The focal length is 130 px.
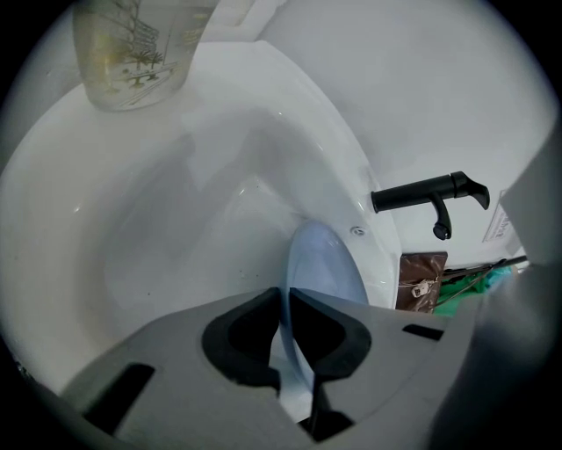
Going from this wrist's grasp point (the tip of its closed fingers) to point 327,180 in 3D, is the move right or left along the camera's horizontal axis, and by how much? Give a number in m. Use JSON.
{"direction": "right", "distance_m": 0.055}

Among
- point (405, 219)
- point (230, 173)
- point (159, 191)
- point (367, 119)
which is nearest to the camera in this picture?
point (159, 191)

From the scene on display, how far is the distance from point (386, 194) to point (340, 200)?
4.37 inches

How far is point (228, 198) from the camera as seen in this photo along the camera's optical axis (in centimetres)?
16.0

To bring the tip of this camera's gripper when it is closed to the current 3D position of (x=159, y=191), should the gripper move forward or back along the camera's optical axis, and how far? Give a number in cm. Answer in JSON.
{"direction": "back", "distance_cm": 2.4}

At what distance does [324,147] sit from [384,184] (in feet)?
0.743

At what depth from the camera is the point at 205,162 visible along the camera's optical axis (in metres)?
0.105

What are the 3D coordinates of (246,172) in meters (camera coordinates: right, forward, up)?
(-0.047, 0.166, 0.068)

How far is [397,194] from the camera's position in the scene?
19.5 centimetres

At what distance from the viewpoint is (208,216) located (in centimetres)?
14.2

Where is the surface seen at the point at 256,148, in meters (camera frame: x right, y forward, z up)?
(-0.029, 0.142, 0.087)

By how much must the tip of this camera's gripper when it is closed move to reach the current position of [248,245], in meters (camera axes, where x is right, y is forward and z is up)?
(-0.054, 0.071, 0.023)

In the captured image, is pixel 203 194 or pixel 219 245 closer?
pixel 203 194

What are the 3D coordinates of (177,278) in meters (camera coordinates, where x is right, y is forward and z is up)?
(-0.115, 0.119, -0.060)

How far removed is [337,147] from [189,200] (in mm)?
199

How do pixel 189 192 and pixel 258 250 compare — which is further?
pixel 258 250

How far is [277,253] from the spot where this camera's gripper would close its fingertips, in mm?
103

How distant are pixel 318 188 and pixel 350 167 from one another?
64 mm

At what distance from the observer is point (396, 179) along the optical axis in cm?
24.7

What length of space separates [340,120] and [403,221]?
35.9 centimetres

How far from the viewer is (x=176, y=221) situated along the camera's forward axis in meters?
0.113

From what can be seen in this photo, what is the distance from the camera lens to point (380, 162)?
0.235 metres

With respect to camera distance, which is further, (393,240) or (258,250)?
(393,240)

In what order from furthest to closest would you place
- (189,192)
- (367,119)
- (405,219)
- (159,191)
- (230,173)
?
(405,219) → (367,119) → (230,173) → (189,192) → (159,191)

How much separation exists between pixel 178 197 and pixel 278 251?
15.8 centimetres

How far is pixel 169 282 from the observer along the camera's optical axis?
0.114 metres

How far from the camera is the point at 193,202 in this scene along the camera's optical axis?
12.0 centimetres
